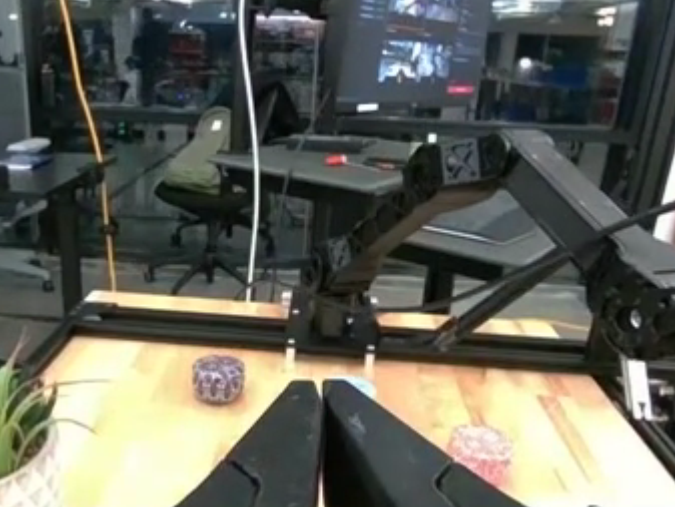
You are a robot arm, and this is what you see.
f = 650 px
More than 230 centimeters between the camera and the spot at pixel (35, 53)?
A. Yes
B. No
A. Yes
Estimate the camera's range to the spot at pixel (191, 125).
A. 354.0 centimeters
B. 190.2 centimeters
A. 354.0 centimeters
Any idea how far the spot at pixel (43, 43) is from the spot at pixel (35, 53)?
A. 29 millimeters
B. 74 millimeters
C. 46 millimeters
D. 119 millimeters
B. 74 millimeters
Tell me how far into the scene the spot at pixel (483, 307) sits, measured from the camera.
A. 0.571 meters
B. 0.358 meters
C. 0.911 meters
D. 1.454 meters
C. 0.911 meters
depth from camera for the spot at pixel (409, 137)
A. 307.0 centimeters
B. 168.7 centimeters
B. 168.7 centimeters
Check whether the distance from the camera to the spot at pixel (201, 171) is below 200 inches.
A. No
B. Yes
B. Yes
